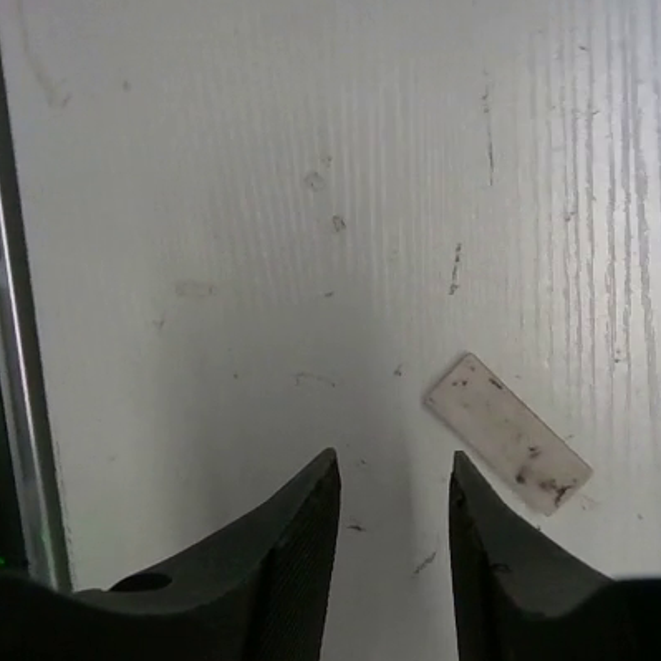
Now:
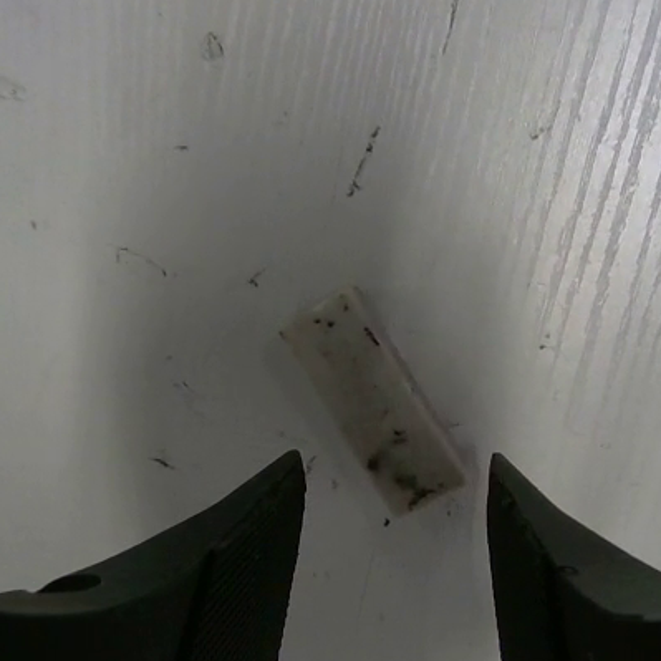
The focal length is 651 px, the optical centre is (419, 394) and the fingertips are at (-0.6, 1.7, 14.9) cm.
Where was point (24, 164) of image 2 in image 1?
[222, 336]
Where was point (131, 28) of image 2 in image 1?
[281, 228]
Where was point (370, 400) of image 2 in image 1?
[505, 430]
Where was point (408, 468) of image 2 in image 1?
[547, 474]
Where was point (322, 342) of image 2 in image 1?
[461, 397]
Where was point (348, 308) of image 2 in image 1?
[474, 369]
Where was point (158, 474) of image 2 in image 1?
[355, 538]
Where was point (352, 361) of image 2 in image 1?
[486, 406]
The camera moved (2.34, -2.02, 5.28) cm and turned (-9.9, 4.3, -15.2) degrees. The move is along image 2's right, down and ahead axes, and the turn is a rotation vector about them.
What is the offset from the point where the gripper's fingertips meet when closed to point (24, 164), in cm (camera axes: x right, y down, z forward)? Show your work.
In image 1: (222, 336)
Lens distortion: small
With the camera's turn undone = (222, 336) rotated by (9.9, -4.3, 15.2) degrees = (198, 157)
Parallax in x = 198 - 24 = 174 px
Pixels from centre = 198 - 419 = -221 px
Depth = (focal length * move right - pixels from centre * move ahead) / parallax = (651 * 2.34 - (-221) * 5.28) / 174 = (1523.34 - (-1166.88)) / 174 = 2690.22 / 174 = 15.5 cm
Right of the camera ~ -9.6 cm
Down from the camera ~ -5.5 cm
From the fingertips = (right, down, depth) - fingertips = (-9.6, -5.5, 15.5) - (-0.6, 1.7, 14.9) = (-9.0, -7.2, 0.6) cm
Between the fingers? no
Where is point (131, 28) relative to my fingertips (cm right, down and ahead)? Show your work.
In image 1: (281, 228)
Lens distortion: small
With the camera's turn undone = (281, 228) rotated by (9.9, -4.3, 15.2) degrees = (287, 58)
Parallax in x = 287 - 131 = 156 px
Pixels from centre = 287 - 419 = -132 px
Depth = (focal length * move right - pixels from centre * move ahead) / parallax = (651 * 2.34 - (-132) * 5.28) / 156 = (1523.34 - (-696.96)) / 156 = 2220.3 / 156 = 14.2 cm
Right of the camera ~ -6.4 cm
Down from the camera ~ -8.1 cm
From the fingertips = (right, down, depth) - fingertips = (-6.4, -8.1, 14.2) - (-0.6, 1.7, 14.9) = (-5.8, -9.8, -0.7) cm
Between the fingers? no
